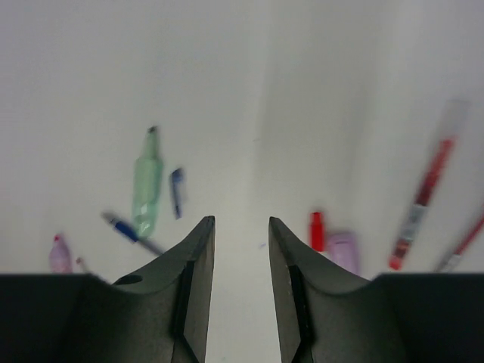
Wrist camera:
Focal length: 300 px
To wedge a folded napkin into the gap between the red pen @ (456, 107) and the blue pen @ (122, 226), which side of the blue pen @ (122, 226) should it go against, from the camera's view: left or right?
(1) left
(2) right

(2) right

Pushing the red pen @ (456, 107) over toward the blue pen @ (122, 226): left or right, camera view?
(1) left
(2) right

(1) left

